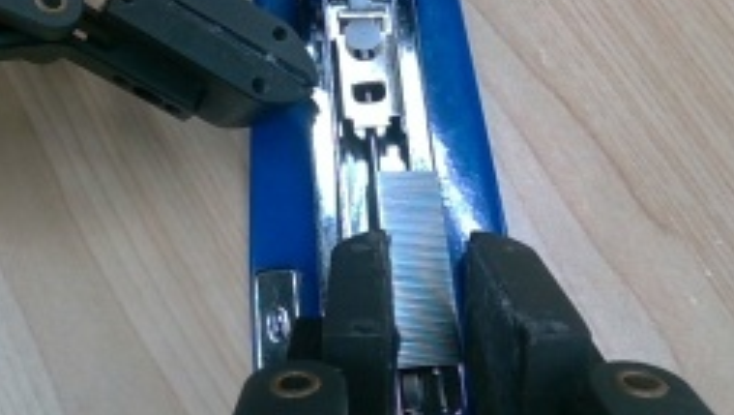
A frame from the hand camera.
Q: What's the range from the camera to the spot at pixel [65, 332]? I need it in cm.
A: The range from the camera to the spot at pixel [65, 332] is 14.2 cm.
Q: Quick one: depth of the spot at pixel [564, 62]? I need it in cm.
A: Measured from the camera, the spot at pixel [564, 62] is 16.1 cm away.
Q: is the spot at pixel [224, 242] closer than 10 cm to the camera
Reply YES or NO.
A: NO.
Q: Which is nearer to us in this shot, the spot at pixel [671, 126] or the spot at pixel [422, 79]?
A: Of the spot at pixel [671, 126] and the spot at pixel [422, 79], the lower depth value goes to the spot at pixel [422, 79].
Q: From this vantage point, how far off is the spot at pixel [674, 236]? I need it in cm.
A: The z-distance from the camera to the spot at pixel [674, 236] is 14.7 cm.
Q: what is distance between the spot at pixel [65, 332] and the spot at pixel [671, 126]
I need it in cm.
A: As the crow flies, the spot at pixel [65, 332] to the spot at pixel [671, 126] is 15.2 cm.
